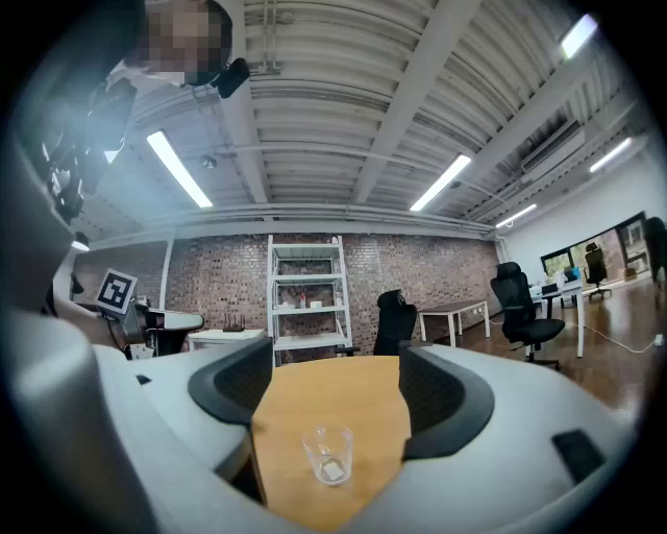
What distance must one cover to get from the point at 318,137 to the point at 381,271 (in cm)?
231.8

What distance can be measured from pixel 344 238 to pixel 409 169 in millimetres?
1599

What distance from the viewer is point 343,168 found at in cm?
210.7

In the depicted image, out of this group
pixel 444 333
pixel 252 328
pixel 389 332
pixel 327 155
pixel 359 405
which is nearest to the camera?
pixel 359 405

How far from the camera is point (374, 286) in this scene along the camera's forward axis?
2.702 metres

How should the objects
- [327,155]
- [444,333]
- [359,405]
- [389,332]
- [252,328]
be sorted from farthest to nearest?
1. [444,333]
2. [252,328]
3. [327,155]
4. [389,332]
5. [359,405]

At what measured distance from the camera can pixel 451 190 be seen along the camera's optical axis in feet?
7.601

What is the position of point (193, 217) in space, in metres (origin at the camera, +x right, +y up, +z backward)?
(-2.414, 0.810, -2.122)

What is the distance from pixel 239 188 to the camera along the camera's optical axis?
2223 mm

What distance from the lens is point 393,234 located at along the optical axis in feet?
10.241

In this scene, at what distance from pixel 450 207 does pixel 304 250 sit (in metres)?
3.521

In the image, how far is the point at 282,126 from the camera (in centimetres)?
136.7

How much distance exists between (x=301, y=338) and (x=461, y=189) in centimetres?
364.1

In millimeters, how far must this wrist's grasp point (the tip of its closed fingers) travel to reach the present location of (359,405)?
467

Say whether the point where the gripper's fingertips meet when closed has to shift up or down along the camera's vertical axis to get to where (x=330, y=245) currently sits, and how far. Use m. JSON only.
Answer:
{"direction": "up", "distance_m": 0.304}

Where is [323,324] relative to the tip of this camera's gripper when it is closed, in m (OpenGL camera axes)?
(-0.154, -0.883, -2.251)

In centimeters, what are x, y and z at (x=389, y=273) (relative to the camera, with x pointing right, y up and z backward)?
(102.2, -16.9, -282.7)

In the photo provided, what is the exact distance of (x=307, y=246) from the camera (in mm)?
2004

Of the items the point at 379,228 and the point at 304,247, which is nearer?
the point at 304,247

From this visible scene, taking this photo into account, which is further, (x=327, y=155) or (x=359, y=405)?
(x=327, y=155)

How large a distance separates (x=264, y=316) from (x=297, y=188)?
213.2 centimetres

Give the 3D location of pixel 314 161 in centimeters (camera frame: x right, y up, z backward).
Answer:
(-27.2, 142.4, -193.9)

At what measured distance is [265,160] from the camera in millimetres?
1787

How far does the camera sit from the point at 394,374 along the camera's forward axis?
1.718ft

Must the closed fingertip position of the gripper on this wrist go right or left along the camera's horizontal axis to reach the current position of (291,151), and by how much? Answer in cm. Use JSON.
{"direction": "left", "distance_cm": 53.6}

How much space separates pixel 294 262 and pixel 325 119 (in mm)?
2048

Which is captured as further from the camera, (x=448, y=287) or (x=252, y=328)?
(x=448, y=287)
